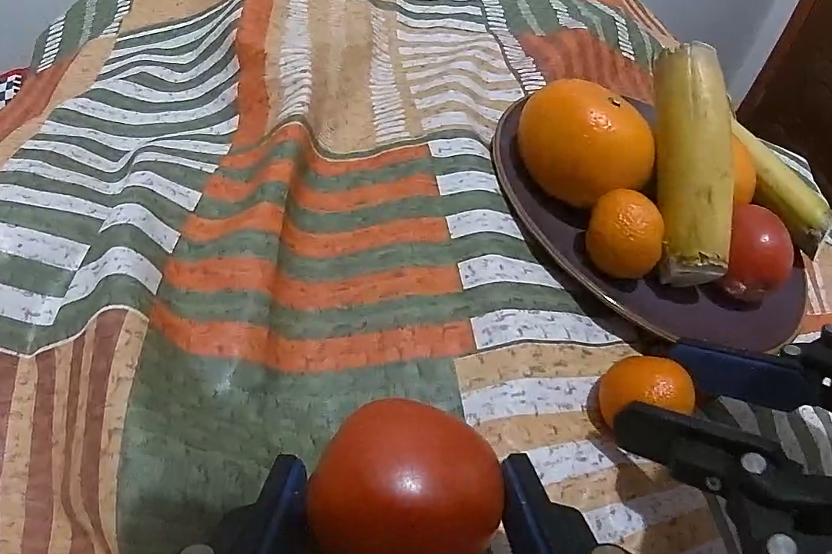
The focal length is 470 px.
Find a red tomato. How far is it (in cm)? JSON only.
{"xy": [404, 490], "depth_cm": 9.5}
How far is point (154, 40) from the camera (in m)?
0.26
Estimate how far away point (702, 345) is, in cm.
14.3
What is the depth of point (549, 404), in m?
0.15
